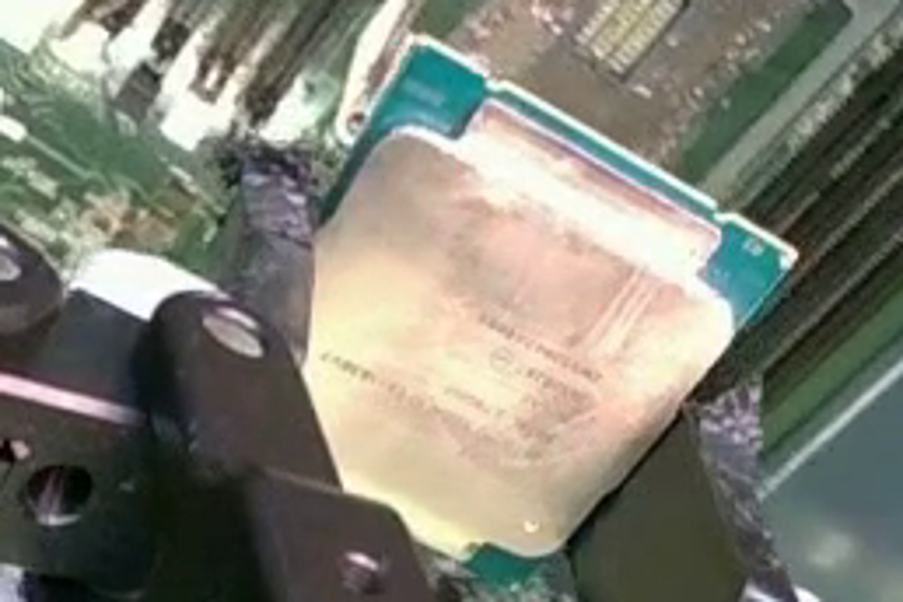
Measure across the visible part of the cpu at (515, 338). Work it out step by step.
Physical size ≈ 4.2 cm
Opposite edges: (324, 223), (663, 427)
Size in the image = √((663 − 324)² + (427 − 223)²) = 396 px
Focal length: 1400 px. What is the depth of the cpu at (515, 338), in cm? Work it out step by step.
Depth = focal length × physical size / size in the image = 1400 × 4.2 / 396 = 14.8 cm
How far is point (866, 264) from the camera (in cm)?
28.4
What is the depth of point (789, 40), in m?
0.26
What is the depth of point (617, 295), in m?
0.14
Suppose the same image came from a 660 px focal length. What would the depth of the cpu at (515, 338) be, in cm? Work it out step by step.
Depth = focal length × physical size / size in the image = 660 × 4.2 / 396 = 7.0 cm
